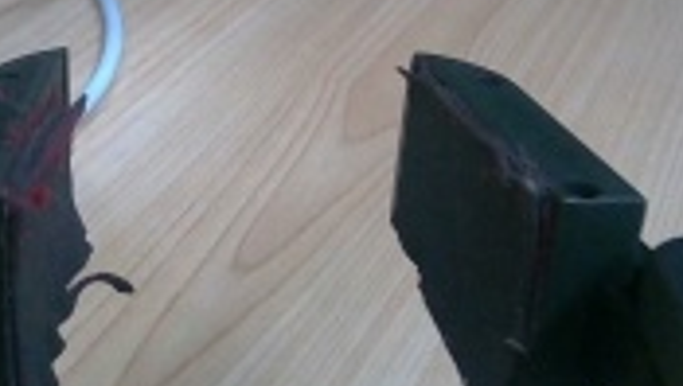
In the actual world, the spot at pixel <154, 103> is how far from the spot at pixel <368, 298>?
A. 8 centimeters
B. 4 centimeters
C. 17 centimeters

A

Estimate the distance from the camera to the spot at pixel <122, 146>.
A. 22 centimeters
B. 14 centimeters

A

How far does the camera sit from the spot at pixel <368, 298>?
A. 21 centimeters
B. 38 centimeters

A

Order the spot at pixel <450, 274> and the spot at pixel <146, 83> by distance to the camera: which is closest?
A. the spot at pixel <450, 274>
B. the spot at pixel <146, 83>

A

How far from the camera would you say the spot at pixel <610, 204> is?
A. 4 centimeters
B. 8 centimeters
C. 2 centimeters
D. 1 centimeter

B

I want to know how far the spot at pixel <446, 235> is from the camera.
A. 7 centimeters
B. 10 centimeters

B

